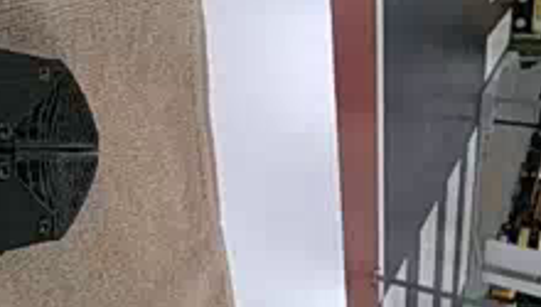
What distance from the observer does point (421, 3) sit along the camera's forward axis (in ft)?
12.163

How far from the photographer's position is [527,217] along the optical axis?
1041.4 centimetres

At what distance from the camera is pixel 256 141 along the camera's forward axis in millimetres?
382

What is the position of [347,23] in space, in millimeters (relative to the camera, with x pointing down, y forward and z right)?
(-635, 2583, 377)

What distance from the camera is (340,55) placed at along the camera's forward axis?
255.6cm

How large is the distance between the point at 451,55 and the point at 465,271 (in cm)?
332.7

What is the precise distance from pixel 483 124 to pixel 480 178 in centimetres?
80.5

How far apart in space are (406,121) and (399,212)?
687 millimetres

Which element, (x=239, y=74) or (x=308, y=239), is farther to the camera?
(x=308, y=239)

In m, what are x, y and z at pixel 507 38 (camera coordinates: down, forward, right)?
(-1.734, 7.899, 3.552)

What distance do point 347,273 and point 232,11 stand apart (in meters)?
2.897

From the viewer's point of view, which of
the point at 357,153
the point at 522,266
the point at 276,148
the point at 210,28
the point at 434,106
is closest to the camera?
the point at 210,28

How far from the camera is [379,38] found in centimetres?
301.5

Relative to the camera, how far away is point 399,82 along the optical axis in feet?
11.452

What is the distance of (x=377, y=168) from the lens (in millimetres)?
3304

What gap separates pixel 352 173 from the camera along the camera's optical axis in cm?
293.9

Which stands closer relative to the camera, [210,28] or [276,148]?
[210,28]

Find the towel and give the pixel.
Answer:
[148,163]
